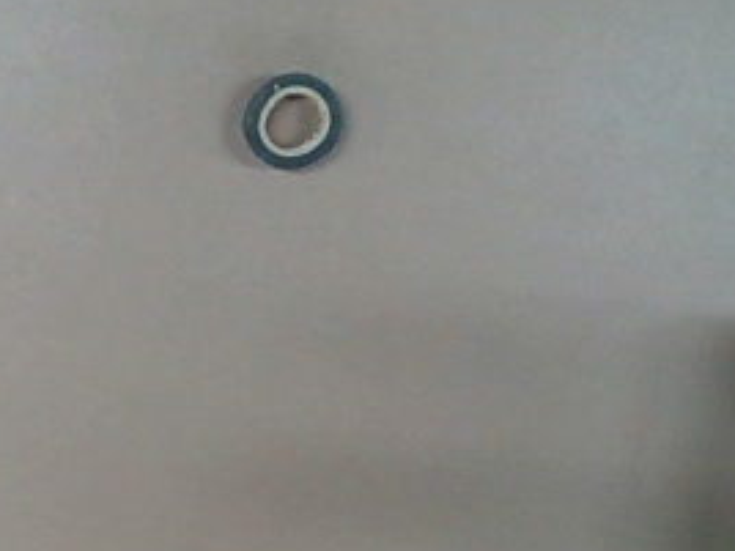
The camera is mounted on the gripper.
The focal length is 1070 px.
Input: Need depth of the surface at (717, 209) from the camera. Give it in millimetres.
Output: 655mm
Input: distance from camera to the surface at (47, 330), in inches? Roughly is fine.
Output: 23in
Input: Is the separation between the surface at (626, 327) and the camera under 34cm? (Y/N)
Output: N
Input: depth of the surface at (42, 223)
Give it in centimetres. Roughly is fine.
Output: 59cm
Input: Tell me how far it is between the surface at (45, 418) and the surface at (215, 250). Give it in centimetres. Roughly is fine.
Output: 14cm
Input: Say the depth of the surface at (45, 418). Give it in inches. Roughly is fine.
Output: 24in
